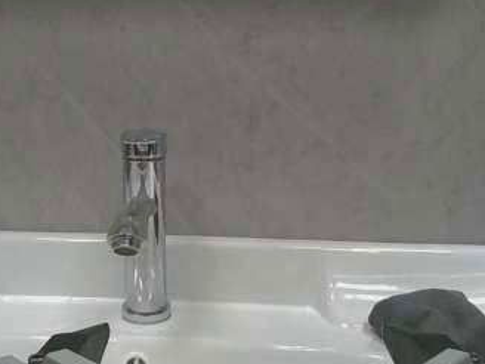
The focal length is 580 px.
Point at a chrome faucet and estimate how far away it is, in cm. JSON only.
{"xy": [144, 222], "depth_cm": 47.7}
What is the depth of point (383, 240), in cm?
61.2
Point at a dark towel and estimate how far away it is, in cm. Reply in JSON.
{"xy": [444, 323], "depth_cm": 46.3}
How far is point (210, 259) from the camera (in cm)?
60.0
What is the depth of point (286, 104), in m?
0.588
